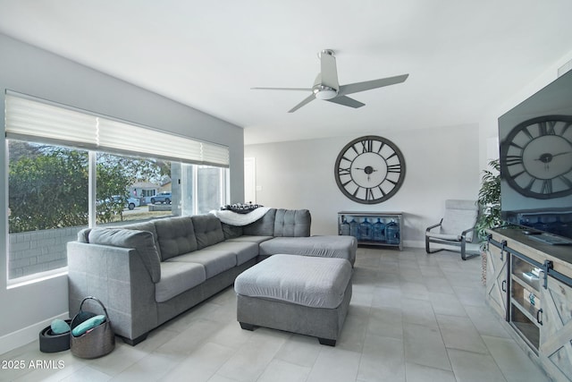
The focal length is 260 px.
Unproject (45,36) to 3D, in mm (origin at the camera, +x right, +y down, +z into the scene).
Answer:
(-1888, -1212, 2035)

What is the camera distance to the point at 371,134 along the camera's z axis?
552cm

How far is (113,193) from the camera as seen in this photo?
2.88 metres

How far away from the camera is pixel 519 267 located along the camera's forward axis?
203cm

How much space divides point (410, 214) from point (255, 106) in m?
3.78

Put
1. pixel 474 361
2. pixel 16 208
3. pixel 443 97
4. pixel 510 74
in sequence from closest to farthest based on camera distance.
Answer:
1. pixel 474 361
2. pixel 16 208
3. pixel 510 74
4. pixel 443 97

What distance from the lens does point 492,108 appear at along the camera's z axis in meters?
3.88

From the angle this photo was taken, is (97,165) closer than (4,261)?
No

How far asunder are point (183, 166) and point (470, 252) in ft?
16.8

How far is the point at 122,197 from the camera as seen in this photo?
9.81ft

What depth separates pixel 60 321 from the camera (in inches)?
81.4

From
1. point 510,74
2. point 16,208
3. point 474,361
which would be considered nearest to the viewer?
point 474,361

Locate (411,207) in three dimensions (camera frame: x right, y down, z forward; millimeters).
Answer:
(2554, 345, 5281)

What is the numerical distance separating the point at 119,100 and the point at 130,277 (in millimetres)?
1956

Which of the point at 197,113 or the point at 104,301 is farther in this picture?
the point at 197,113

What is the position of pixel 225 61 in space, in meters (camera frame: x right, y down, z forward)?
(-0.56, -1.21, 2.42)

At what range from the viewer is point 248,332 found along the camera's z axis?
7.22ft

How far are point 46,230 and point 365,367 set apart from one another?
287cm

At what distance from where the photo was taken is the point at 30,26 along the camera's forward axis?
1913 millimetres

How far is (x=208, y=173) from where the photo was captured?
439cm

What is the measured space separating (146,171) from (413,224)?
4.87 m

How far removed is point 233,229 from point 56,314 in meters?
2.29

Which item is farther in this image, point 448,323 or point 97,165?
point 97,165
